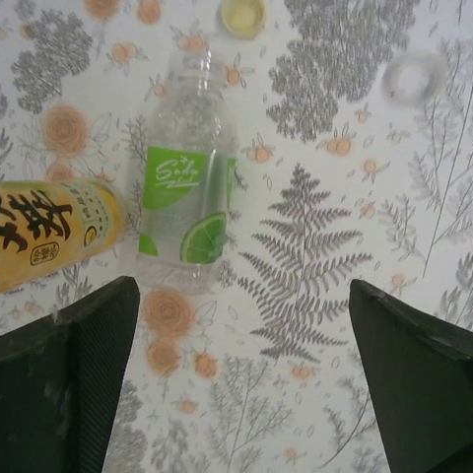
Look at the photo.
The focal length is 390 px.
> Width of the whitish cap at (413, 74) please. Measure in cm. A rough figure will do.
4 cm.
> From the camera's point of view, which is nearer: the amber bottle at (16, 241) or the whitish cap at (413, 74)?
The amber bottle.
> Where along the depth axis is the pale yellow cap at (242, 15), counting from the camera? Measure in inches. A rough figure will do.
11 in.
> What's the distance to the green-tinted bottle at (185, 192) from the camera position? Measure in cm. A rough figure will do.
25 cm.
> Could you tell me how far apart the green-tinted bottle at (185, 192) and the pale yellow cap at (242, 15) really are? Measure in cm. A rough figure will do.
14 cm.
